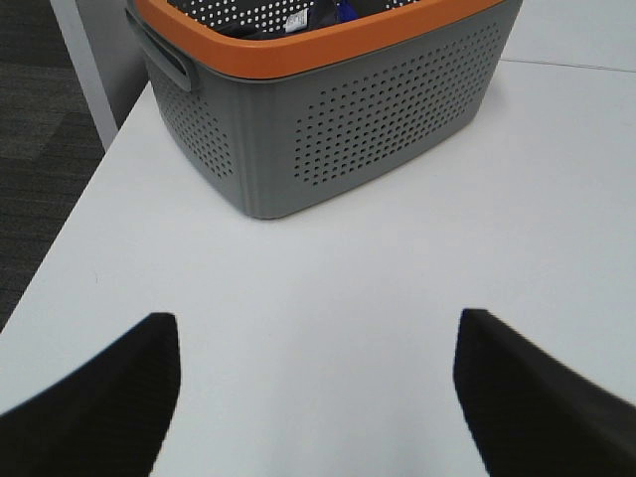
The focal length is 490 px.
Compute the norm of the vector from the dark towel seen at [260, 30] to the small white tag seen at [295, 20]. 2.1 inches.
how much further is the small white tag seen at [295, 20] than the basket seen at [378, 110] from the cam 5.4 inches.
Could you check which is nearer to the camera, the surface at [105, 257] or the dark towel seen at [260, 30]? The surface at [105, 257].
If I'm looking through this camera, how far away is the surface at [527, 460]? 3.4 inches.
